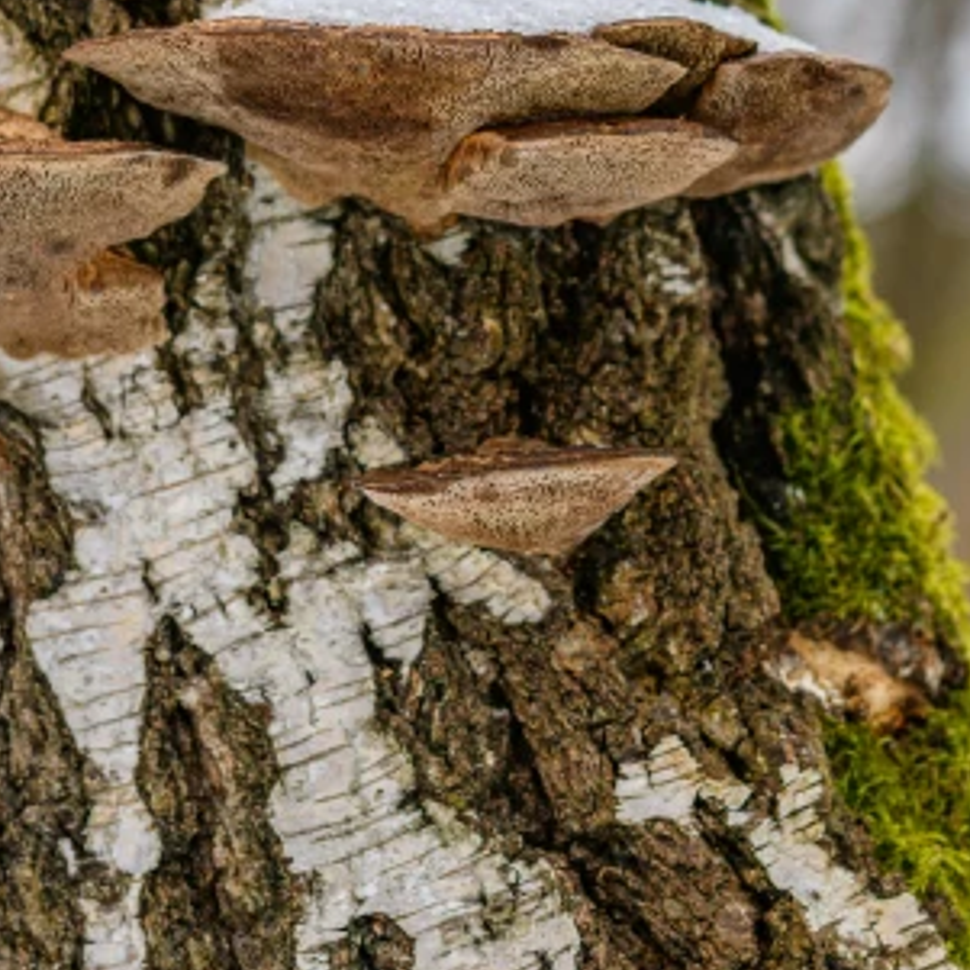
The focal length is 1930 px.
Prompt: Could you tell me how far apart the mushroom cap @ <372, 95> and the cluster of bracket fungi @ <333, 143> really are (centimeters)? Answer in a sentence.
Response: The real-world distance between the mushroom cap @ <372, 95> and the cluster of bracket fungi @ <333, 143> is approximately 1.9 cm.

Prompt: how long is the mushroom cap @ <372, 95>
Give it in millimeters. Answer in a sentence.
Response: In real life, the mushroom cap @ <372, 95> is about 115 mm long.

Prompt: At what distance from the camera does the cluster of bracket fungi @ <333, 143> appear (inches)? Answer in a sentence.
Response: The distance between the lens and the cluster of bracket fungi @ <333, 143> is 15.3 in.

